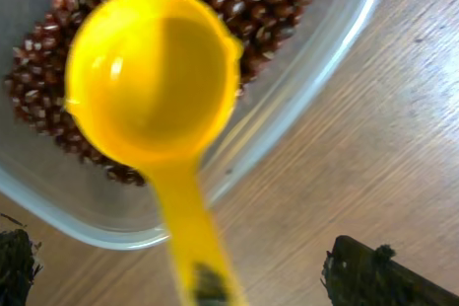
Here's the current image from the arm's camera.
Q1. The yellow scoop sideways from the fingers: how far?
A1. Left by 1.3 centimetres

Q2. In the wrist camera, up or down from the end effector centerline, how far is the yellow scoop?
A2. Up by 4.2 centimetres

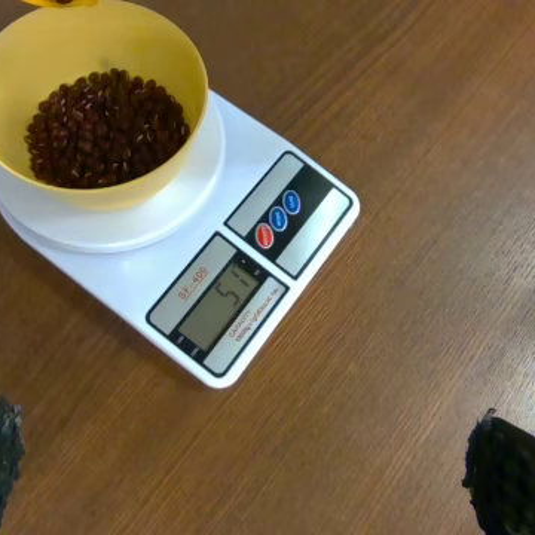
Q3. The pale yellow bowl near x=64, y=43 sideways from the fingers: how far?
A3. Left by 10.8 centimetres

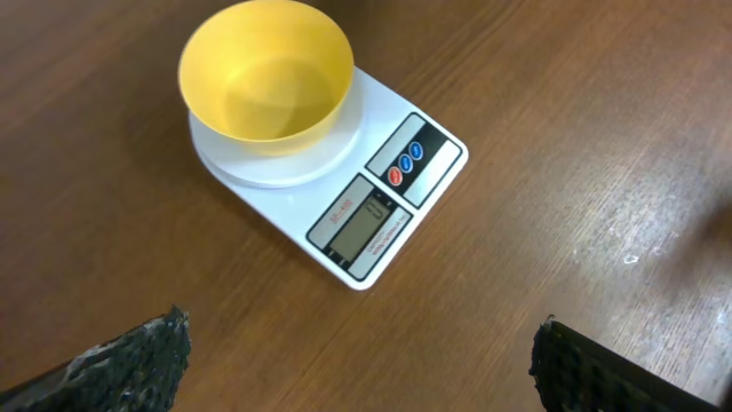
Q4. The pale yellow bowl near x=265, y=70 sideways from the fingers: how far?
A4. Left by 8.2 centimetres

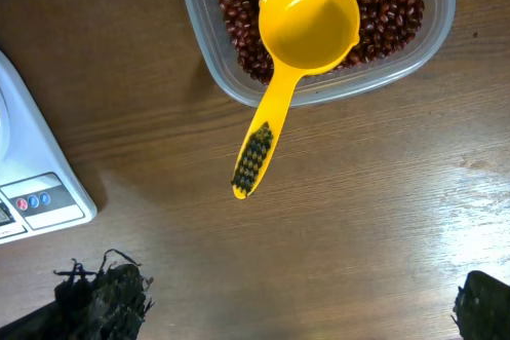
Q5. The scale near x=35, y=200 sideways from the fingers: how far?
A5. Left by 27.4 centimetres

